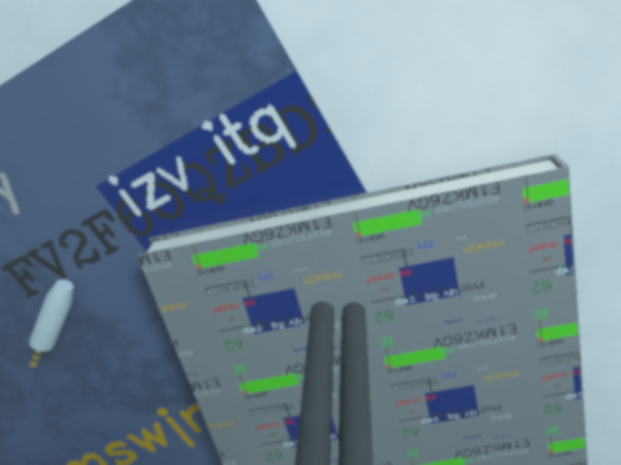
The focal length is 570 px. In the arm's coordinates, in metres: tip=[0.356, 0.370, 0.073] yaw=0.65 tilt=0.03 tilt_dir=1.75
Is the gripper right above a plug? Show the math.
Plug: pixel (51, 319)
Where the gripper would land: (338, 117)
Offset right in the image ≈ -0.119 m
Offset up in the image ≈ -0.087 m
Image right, in the arm's axes = (cos(yaw), sin(yaw)) = (cos(0.65), sin(0.65)) = (0.796, 0.605)
Image up, in the arm's axes = (-sin(yaw), cos(yaw)) = (-0.605, 0.796)
Move = offset right * image right + offset up * image up = -0.119 * (0.796, 0.605) + (-0.087) * (-0.605, 0.796) = (-0.042, -0.141) m
Goal = tip + move = (0.356, 0.370) + (-0.042, -0.141) = (0.314, 0.229) m
Distance to move = sqrt((-0.042)^2 + (-0.141)^2) = 0.147 m
Lined up (within 0.02 m)? 0.147 >= 0.02, so no
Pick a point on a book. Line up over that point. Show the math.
Book: pixel (429, 300)
Where the gripper would land: (338, 117)
Offset right in the image ≈ 0.039 m
Offset up in the image ≈ -0.070 m
Image right, in the arm's axes = (cos(yaw), sin(yaw)) = (cos(0.65), sin(0.65)) = (0.796, 0.605)
Image up, in the arm's axes = (-sin(yaw), cos(yaw)) = (-0.605, 0.796)
Move = offset right * image right + offset up * image up = 0.039 * (0.796, 0.605) + (-0.070) * (-0.605, 0.796) = (0.073, -0.032) m
Goal = tip + move = (0.356, 0.370) + (0.073, -0.032) = (0.429, 0.338) m
Distance to move = sqrt(0.073^2 + (-0.032)^2) = 0.080 m
Lined up before moving (within 0.02 m)? 0.080 >= 0.02, so no
